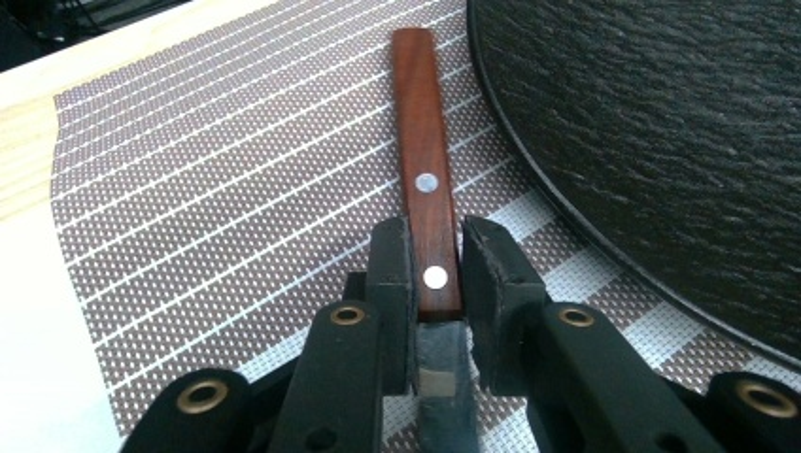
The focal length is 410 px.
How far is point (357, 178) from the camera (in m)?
0.125
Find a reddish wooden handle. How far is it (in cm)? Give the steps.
Pixel: (418, 102)
Edges: (403, 177), (448, 172)
Size in pixels = sqrt((448 - 403)^2 + (177 - 172)^2) = 45 px
Real size ≈ 1.1 cm
Distance = focal length * real size / size in pixels = 410 * 1.1 / 45 = 10.0 cm
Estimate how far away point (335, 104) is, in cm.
13.7
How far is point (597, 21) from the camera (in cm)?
13.4
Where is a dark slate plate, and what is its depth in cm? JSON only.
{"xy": [643, 95], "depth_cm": 12.4}
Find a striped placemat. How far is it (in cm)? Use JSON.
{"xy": [225, 189], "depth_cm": 12.4}
